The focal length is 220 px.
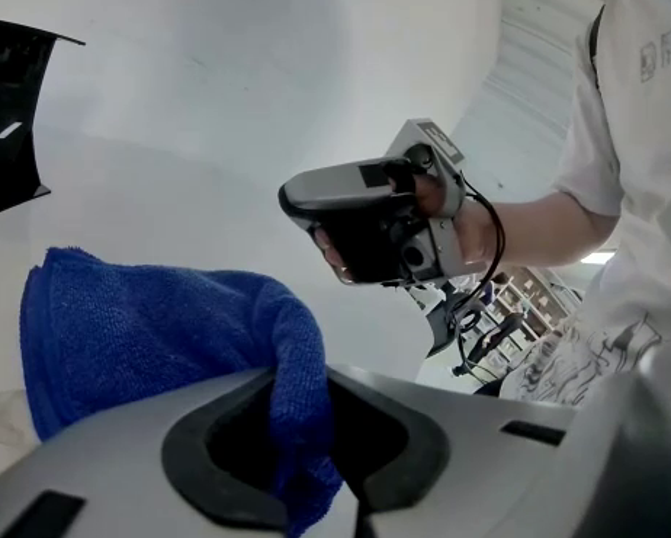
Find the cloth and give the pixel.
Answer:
[141, 332]

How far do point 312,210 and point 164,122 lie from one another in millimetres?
356

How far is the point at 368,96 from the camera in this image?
0.573 m

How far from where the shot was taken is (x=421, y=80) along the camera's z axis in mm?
706

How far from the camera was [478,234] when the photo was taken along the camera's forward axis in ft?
0.675

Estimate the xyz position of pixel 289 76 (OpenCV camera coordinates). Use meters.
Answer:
(-0.081, -0.411, 0.366)

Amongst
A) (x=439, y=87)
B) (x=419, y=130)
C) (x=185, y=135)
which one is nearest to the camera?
(x=419, y=130)

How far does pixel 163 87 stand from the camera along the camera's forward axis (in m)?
0.216

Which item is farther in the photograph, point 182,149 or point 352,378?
point 182,149

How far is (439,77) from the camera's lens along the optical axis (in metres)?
0.784

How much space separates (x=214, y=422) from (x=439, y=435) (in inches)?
2.63

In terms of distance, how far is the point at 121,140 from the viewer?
0.717 ft

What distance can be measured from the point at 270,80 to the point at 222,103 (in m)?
0.114

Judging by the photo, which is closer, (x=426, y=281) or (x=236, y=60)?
(x=426, y=281)

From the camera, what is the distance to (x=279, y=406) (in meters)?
0.078

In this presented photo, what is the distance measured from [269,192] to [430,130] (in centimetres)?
40.3

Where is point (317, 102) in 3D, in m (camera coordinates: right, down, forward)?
(-0.031, -0.415, 0.466)

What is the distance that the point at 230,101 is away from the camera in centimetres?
31.9
